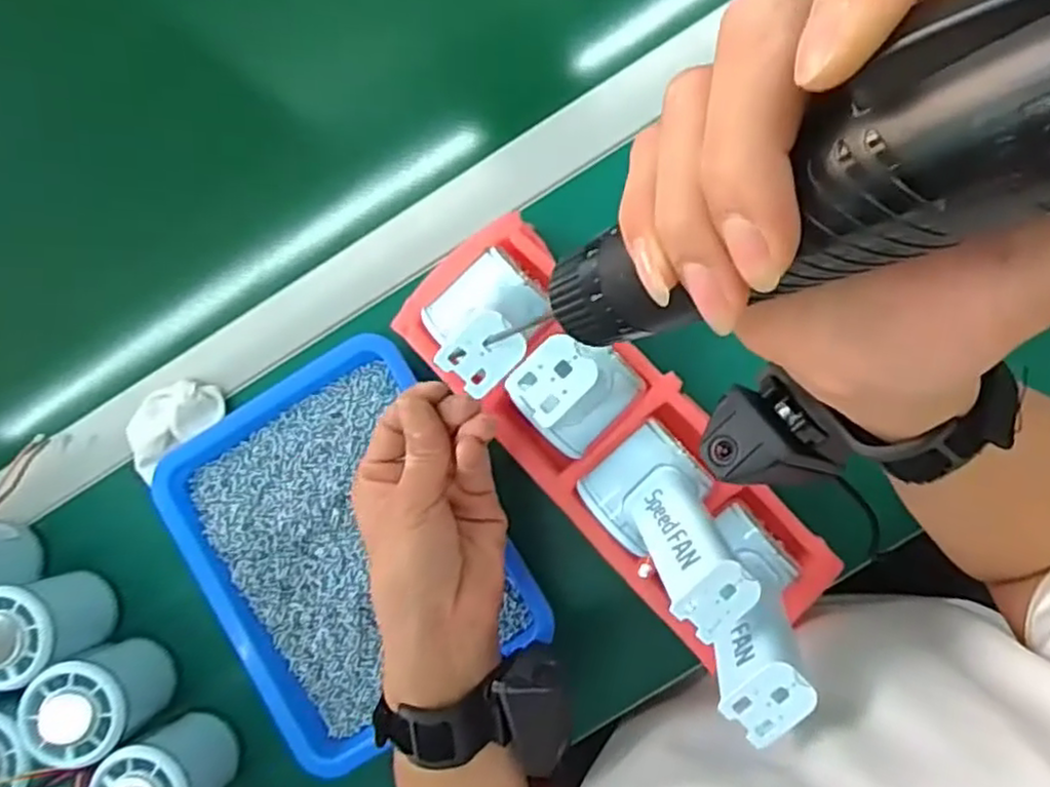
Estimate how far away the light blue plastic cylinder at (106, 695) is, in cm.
43.0
